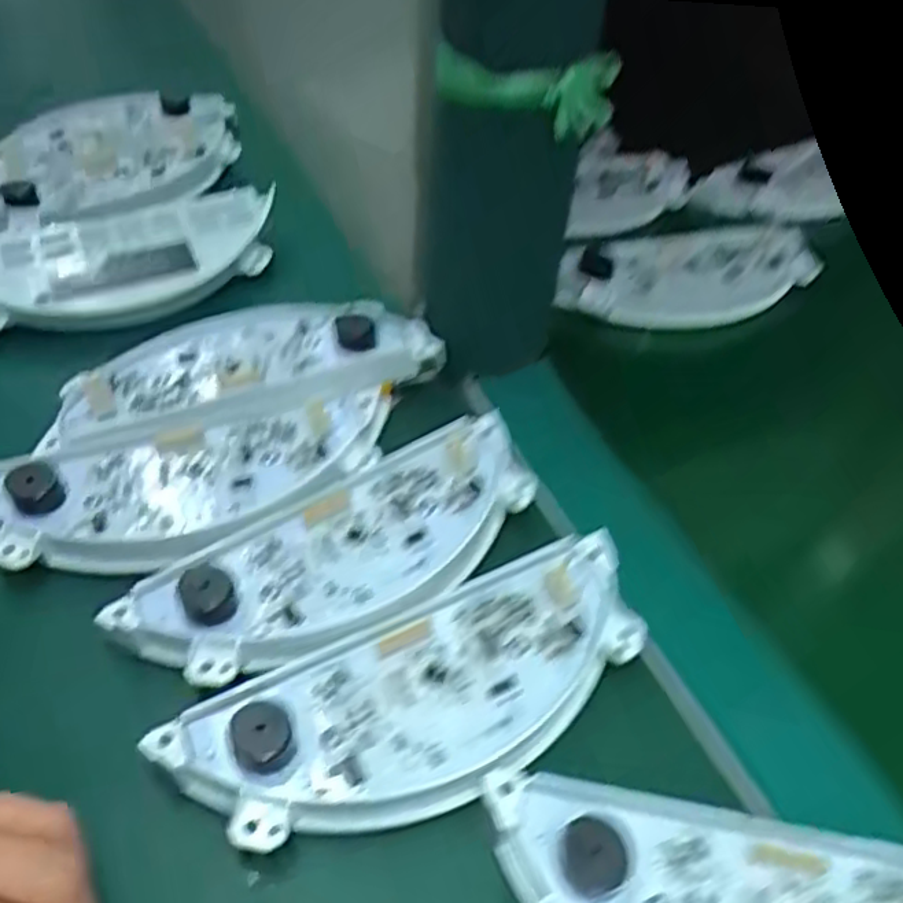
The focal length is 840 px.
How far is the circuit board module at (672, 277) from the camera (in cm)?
51.7
